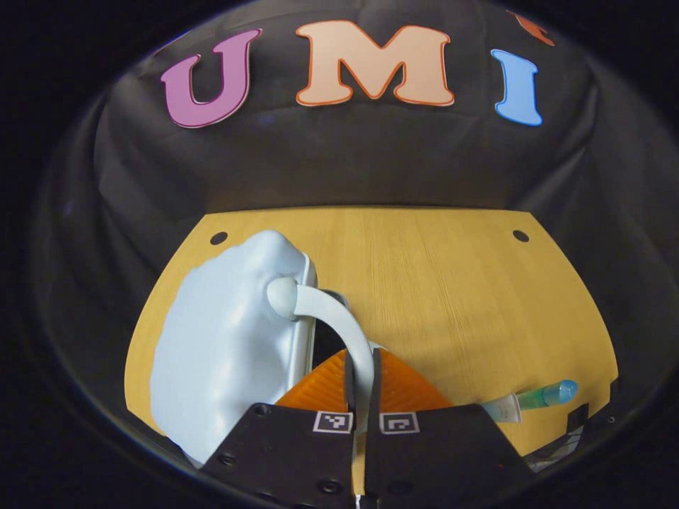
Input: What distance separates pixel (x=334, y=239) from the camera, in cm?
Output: 51.6
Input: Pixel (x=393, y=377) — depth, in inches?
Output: 3.9
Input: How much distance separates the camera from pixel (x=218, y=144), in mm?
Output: 455
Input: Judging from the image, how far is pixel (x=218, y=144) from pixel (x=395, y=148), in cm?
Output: 44.1
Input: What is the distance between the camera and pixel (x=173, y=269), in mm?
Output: 489
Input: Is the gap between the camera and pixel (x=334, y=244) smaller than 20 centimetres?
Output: nope
